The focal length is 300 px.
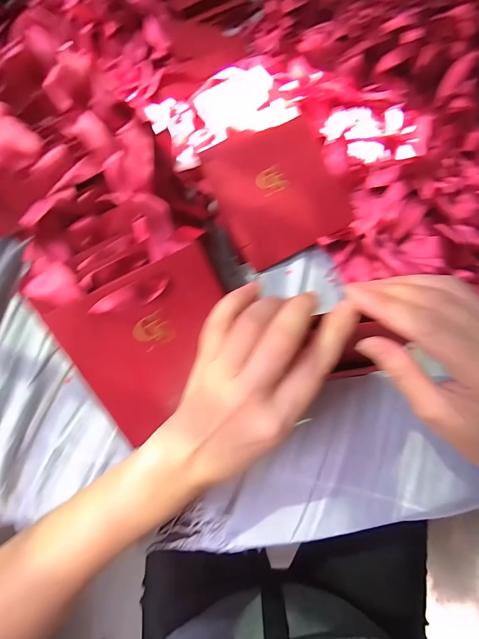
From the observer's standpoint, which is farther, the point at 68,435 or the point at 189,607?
the point at 189,607

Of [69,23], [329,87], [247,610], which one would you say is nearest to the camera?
[247,610]

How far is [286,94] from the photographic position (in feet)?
1.323

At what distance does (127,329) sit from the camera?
0.841 feet

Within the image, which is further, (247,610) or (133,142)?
(247,610)

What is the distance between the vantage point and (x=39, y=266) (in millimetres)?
252

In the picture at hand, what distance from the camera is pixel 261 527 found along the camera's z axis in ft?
0.838

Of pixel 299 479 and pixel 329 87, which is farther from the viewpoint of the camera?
pixel 329 87

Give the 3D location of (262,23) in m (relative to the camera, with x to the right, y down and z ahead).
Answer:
(0.044, -0.569, 0.583)

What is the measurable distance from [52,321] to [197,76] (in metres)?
0.498

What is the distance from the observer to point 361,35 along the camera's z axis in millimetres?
468

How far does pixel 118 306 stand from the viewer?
0.808 ft

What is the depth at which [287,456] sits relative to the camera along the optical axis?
0.913 ft

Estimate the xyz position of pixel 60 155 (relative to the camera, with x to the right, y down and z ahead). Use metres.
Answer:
(-0.158, -0.145, 0.268)

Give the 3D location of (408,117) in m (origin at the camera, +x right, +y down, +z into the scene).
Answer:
(0.217, -0.259, 0.389)

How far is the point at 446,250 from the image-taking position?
32.0 cm

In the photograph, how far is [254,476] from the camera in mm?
273

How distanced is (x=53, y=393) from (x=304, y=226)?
0.329 m

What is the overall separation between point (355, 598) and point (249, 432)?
372mm

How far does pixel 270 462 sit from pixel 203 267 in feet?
0.613

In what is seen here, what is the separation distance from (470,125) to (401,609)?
62.5 centimetres

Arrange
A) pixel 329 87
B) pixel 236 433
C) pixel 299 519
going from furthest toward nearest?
1. pixel 329 87
2. pixel 299 519
3. pixel 236 433

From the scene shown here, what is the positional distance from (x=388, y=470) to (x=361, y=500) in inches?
1.48
